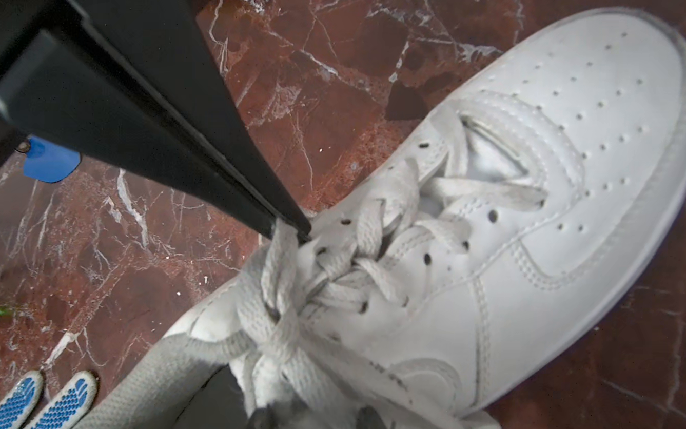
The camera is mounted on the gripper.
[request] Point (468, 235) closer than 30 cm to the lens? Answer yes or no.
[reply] yes
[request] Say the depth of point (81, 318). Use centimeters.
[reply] 27.2 cm or so.
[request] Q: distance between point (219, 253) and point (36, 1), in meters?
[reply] They're about 0.191 m apart.
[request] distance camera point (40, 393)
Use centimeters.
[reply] Looks like 26.2 cm.
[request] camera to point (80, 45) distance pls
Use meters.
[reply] Close to 0.072 m.
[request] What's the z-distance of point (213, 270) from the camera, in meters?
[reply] The depth is 0.236 m.
